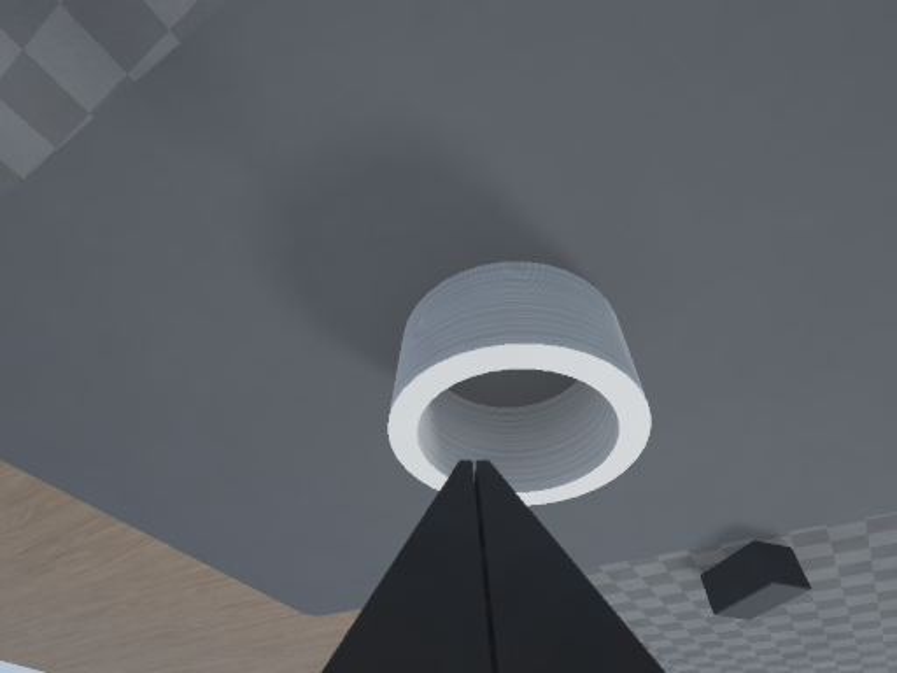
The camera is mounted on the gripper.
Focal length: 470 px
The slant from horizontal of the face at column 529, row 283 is 90 degrees.
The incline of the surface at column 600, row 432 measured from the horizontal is 90 degrees.
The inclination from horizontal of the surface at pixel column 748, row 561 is 90 degrees.
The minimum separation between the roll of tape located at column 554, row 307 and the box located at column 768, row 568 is 19.6 cm.
